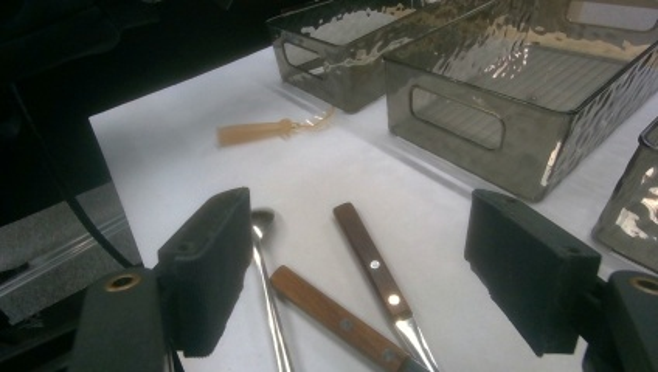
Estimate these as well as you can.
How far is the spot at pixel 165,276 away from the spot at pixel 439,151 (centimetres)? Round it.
26cm

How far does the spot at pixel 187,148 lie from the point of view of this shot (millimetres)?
372mm

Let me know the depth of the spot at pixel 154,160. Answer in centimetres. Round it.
36cm

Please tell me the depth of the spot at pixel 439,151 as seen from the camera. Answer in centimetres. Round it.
29cm

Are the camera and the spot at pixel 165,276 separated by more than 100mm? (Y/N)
N

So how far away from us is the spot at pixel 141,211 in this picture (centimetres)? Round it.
30cm

